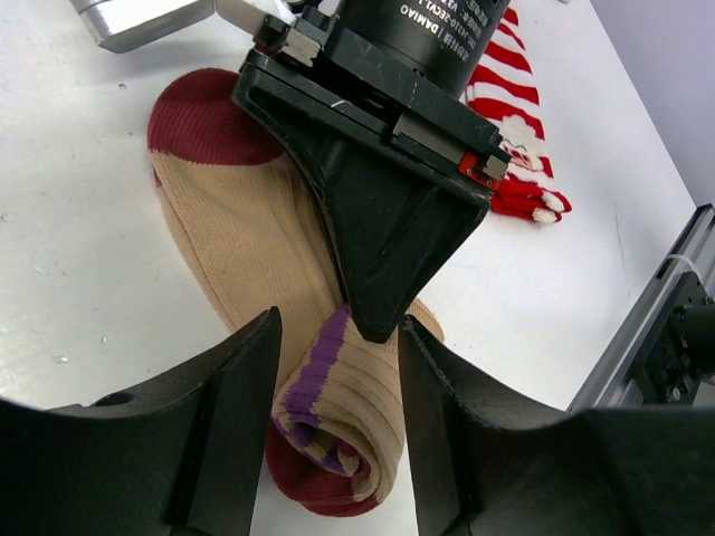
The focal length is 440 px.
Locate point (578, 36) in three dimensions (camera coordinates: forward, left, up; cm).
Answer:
(49.5, -25.4, 26.8)

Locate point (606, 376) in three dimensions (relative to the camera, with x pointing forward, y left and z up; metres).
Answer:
(0.336, -0.194, -0.082)

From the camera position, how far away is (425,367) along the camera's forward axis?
97mm

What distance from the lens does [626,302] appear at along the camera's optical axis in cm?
38.9

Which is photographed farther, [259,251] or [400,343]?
[259,251]

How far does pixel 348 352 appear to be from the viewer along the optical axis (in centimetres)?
18.1

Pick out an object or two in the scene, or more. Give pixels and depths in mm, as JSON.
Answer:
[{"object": "tan sock", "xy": [240, 241], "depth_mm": 189}, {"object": "coil", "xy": [341, 430], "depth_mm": 157}]

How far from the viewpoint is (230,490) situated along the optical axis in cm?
9.3

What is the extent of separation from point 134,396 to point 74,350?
100 millimetres

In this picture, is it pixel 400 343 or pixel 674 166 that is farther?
pixel 674 166

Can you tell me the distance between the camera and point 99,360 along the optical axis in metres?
0.16

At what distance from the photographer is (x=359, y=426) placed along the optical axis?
158 mm

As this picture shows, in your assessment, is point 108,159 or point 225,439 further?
point 108,159

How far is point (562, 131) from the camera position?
408mm

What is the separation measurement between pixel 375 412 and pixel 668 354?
344mm

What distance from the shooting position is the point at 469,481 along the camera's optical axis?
0.195 ft

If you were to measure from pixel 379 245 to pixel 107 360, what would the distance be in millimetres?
111
